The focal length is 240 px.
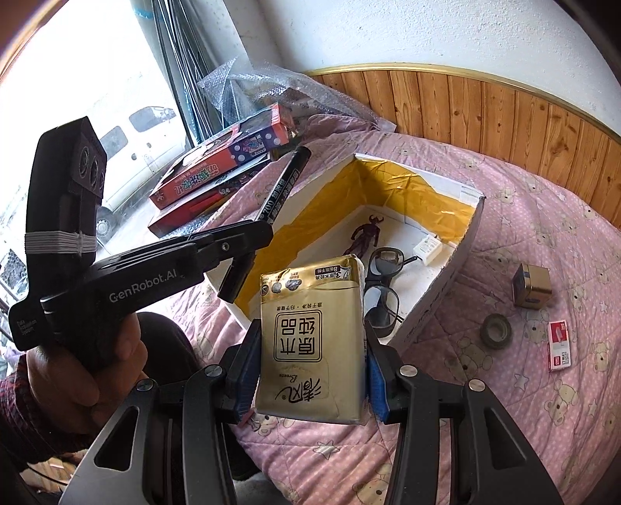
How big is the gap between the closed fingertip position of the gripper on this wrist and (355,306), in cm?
4.1

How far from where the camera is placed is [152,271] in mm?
83

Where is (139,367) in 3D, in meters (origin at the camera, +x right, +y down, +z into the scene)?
(-0.112, 0.068, 0.116)

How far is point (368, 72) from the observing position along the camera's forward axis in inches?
21.08

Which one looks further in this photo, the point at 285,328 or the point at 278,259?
the point at 278,259

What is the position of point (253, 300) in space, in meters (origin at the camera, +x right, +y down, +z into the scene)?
(-0.088, 0.057, 0.361)

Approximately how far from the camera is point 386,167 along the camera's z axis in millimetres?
338

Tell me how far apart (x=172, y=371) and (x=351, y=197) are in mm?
394

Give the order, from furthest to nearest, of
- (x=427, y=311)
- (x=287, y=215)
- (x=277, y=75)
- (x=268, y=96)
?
(x=268, y=96) > (x=277, y=75) > (x=287, y=215) > (x=427, y=311)

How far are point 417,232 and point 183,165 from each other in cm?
78.5

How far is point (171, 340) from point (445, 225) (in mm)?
434

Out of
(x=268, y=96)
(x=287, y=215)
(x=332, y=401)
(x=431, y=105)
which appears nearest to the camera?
(x=332, y=401)

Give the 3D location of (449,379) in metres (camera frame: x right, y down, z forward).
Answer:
(0.167, 0.139, 0.227)

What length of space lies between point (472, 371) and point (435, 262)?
175 mm

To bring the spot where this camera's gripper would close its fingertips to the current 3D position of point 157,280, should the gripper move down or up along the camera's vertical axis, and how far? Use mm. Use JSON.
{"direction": "up", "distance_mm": 29}

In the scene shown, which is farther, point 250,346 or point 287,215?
point 287,215

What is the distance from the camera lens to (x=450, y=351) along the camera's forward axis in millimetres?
248

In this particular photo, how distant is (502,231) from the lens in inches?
12.75

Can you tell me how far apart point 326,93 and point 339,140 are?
6.97 inches

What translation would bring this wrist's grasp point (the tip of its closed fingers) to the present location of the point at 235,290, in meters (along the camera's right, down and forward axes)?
(-0.053, -0.018, 0.029)

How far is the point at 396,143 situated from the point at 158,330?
704 millimetres

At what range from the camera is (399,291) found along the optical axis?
32.4 cm

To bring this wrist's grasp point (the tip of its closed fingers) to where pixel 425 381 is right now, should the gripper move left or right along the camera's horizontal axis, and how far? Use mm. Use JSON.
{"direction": "right", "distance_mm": 39}

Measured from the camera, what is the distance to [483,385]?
0.200 feet

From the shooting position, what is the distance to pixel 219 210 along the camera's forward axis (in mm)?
547

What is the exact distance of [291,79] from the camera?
60.7 cm

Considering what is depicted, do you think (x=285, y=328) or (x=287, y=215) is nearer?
(x=285, y=328)
